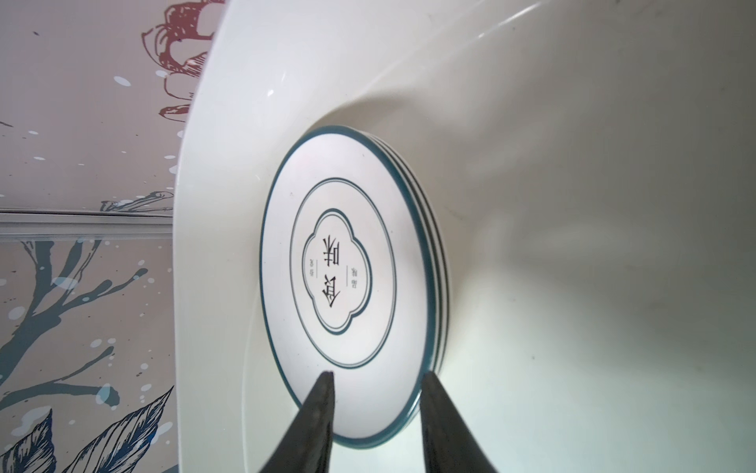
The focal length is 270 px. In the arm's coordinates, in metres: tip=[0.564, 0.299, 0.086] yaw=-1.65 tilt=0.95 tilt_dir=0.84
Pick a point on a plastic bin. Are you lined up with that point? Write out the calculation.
Plastic bin: at (573, 205)
Spot straight below the gripper: (427, 358)
Gap right in the picture ≈ 0.049 m
Gap up in the picture ≈ 0.060 m
Picture right, in the arm's axes = (cos(yaw), sin(yaw)) = (cos(-1.65), sin(-1.65)) = (-0.079, -0.997)
Picture up, in the arm's axes = (-sin(yaw), cos(yaw)) = (0.997, -0.079)
Move = gap right × picture right + gap up × picture up = 0.049 × (-0.079, -0.997) + 0.060 × (0.997, -0.079) = (0.056, -0.054) m
New position = tip + move = (0.564, 0.299) + (0.056, -0.054) = (0.620, 0.245) m
Distance to move = √(0.056² + (-0.054)²) = 0.078 m
Lined up (within 0.02 m)? 0.078 ≥ 0.02, so no
